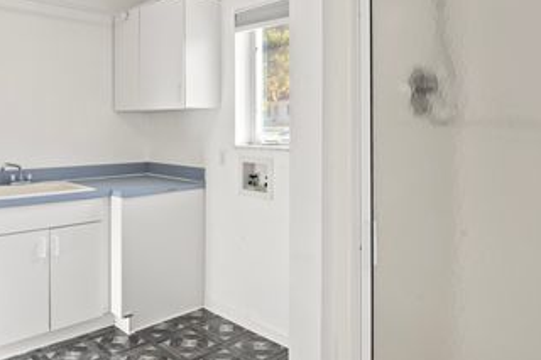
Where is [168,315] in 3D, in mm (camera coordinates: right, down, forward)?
(-685, 873, 2966)

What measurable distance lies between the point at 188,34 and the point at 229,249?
142 cm

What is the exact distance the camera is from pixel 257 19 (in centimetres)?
272

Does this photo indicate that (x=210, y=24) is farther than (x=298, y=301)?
Yes

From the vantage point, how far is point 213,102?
2.92 meters

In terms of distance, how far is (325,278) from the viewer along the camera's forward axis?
1378mm

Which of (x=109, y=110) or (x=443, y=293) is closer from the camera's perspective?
(x=443, y=293)

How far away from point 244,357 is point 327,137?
168cm

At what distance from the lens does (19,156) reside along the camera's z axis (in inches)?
112

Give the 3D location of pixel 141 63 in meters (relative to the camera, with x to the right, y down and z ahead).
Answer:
(-0.93, -0.83, 3.04)

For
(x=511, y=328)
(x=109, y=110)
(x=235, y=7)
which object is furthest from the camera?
(x=109, y=110)

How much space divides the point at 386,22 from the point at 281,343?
202 cm

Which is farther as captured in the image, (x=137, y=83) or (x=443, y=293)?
(x=137, y=83)

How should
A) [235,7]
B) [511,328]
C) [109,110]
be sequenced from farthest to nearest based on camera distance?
[109,110] > [235,7] > [511,328]

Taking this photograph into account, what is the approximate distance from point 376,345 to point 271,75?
1820mm

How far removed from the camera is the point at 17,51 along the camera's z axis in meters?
2.75

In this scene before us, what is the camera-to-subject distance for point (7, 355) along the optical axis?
2406 mm

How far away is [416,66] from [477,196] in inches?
15.4

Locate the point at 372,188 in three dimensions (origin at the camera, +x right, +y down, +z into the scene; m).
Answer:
(0.30, 0.02, 1.42)

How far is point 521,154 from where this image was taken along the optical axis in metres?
1.17

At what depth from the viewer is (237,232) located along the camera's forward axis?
2951mm

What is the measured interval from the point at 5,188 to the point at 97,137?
31.4 inches

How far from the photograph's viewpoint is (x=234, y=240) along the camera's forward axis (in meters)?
2.98
